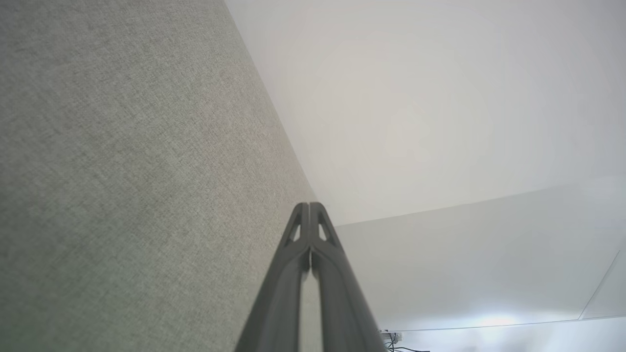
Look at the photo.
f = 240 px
Which is more close to camera, point 50,185 or point 138,29?

Point 50,185

When you look at this photo, can you tell me which of the two, point 415,240 or point 150,81, is positioned farther away from the camera that took it?

Point 415,240

Along the viewing direction, how far away is point 215,128?

About 22.8 cm

In this photo, does point 69,235 lie less than 20 cm from the point the shot was taken from?

Yes

